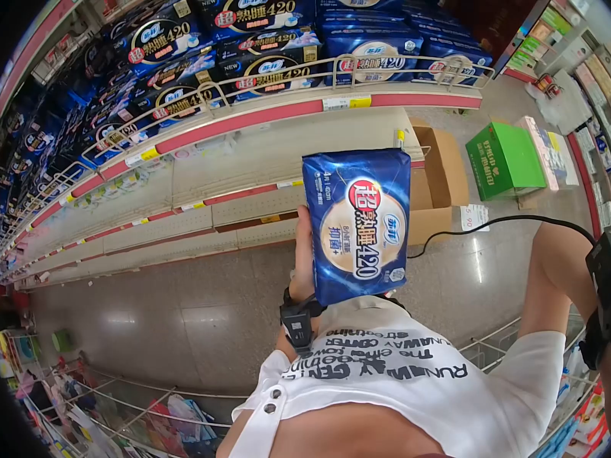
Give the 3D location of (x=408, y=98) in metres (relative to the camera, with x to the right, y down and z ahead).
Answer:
(0.171, -0.224, 0.325)

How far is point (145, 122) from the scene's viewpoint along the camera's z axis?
0.939 ft

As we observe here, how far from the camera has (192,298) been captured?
139.1 cm

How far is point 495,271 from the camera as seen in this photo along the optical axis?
1.409m

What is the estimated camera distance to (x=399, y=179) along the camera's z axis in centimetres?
18.8

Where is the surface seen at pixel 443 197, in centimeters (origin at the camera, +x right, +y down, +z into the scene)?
(84.1, -19.0, 124.4)

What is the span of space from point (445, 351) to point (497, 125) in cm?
169.8

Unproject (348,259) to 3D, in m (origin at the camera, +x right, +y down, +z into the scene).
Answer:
(0.039, 0.028, 0.211)

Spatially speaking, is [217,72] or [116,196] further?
[116,196]

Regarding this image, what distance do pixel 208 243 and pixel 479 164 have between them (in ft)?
6.380

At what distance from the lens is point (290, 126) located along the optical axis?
64.3 centimetres

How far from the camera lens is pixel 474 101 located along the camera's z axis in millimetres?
319

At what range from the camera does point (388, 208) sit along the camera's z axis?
0.633ft

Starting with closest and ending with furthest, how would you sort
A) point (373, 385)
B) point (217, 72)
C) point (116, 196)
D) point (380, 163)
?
1. point (380, 163)
2. point (373, 385)
3. point (217, 72)
4. point (116, 196)

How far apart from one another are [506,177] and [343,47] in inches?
63.03

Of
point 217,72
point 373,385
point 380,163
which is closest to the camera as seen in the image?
point 380,163

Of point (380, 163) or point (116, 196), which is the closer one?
point (380, 163)

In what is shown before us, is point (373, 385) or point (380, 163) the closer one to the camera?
point (380, 163)

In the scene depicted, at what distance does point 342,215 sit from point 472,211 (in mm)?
1709

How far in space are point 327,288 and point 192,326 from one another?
1.502 metres

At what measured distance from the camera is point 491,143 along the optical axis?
1.181 metres

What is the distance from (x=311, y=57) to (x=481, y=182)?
5.678 ft

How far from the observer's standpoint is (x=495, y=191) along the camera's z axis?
50.25 inches
